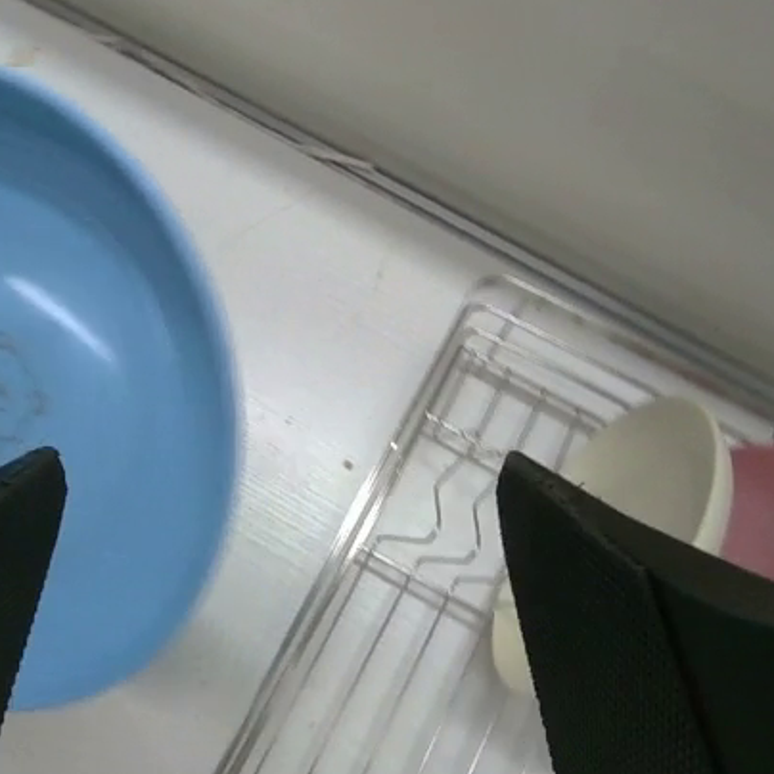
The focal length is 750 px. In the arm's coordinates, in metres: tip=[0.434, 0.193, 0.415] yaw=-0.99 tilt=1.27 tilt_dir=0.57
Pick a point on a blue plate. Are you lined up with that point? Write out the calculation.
Blue plate: pixel (23, 305)
Going straight down, the gripper lands at: (279, 621)
Error right in the picture ≈ -0.082 m
Error up in the picture ≈ 0.070 m
Picture right, in the arm's axes = (cos(yaw), sin(yaw)) = (cos(-0.99), sin(-0.99)) = (0.549, -0.836)
Picture up, in the arm's axes = (-sin(yaw), cos(yaw)) = (0.836, 0.549)
Move = error right × picture right + error up × picture up = -0.082 × (0.549, -0.836) + 0.070 × (0.836, 0.549) = (0.014, 0.107) m
Goal = tip + move = (0.434, 0.193) + (0.014, 0.107) = (0.448, 0.300) m
Distance to move = √(0.014² + 0.107²) = 0.108 m
Lined up (within 0.02 m)? 0.108 ≥ 0.02, so no
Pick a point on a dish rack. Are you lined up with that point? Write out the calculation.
Dish rack: pixel (384, 727)
Going straight down, the gripper lands at: (279, 621)
Error right in the picture ≈ 0.071 m
Error up in the picture ≈ -0.068 m
Picture right, in the arm's axes = (cos(yaw), sin(yaw)) = (cos(-0.99), sin(-0.99)) = (0.549, -0.836)
Picture up, in the arm's axes = (-sin(yaw), cos(yaw)) = (0.836, 0.549)
Move = error right × picture right + error up × picture up = 0.071 × (0.549, -0.836) + (-0.068) × (0.836, 0.549) = (-0.018, -0.097) m
Goal = tip + move = (0.434, 0.193) + (-0.018, -0.097) = (0.416, 0.096) m
Distance to move = √((-0.018)² + (-0.097)²) = 0.099 m
Lined up (within 0.02 m)? 0.099 ≥ 0.02, so no
